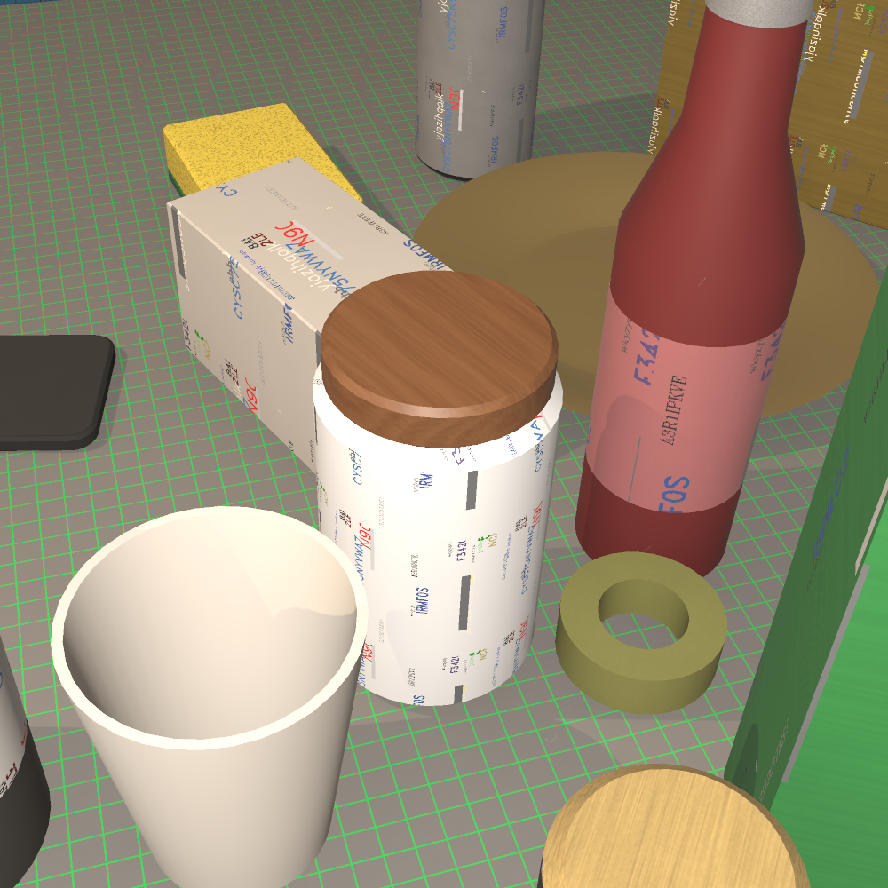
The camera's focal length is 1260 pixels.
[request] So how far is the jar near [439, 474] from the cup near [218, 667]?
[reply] About 10 centimeters.
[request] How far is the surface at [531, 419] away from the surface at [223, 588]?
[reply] About 11 centimeters.
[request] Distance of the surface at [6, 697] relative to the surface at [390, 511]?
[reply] About 12 centimeters.
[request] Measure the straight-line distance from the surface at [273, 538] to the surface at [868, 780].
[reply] About 17 centimeters.
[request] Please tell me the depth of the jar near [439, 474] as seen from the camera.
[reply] About 35 centimeters.
